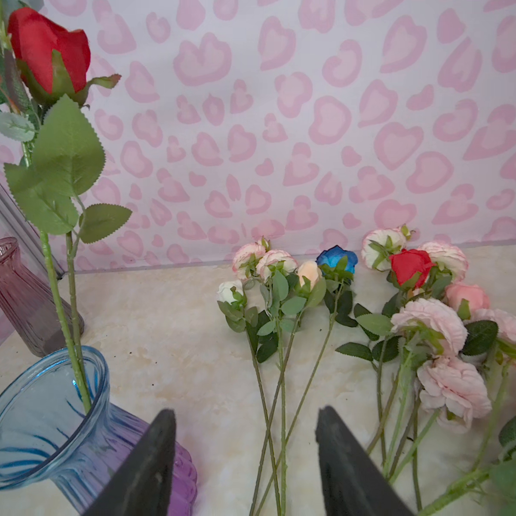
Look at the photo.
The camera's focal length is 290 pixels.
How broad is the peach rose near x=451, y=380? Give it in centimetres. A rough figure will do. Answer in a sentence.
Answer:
The peach rose near x=451, y=380 has a width of 7 cm.
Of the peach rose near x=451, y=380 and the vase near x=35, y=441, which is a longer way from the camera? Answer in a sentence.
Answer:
Measured from the camera, the farther of the peach rose near x=451, y=380 and the vase near x=35, y=441 is the peach rose.
